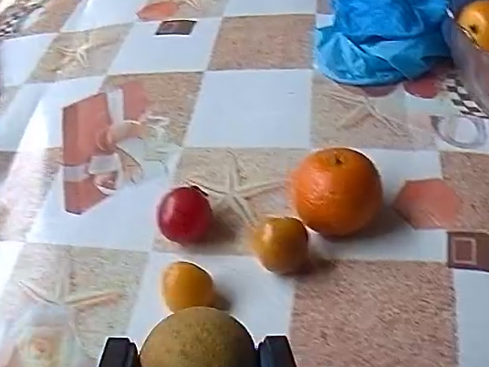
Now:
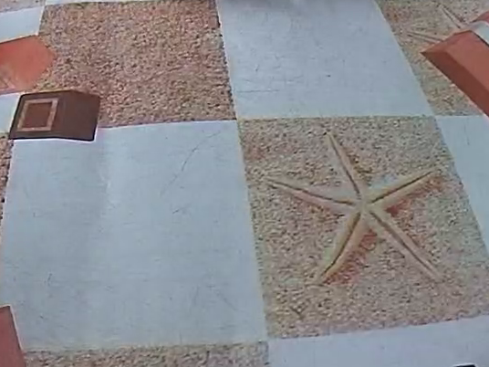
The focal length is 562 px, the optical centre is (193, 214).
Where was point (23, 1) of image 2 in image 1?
[417, 142]
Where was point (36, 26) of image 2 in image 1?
[438, 170]
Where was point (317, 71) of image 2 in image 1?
out of view
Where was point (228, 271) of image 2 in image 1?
out of view
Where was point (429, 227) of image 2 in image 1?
out of view
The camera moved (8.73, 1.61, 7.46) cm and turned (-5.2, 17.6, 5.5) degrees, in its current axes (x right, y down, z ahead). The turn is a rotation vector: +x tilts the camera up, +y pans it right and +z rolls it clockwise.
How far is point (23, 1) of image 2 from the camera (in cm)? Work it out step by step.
In image 1: (417, 142)
Lens distortion: too large to triangulate
Depth ≈ 19.7 cm
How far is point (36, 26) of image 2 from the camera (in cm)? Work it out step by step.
In image 1: (438, 170)
Lens distortion: too large to triangulate
Depth ≈ 18.6 cm
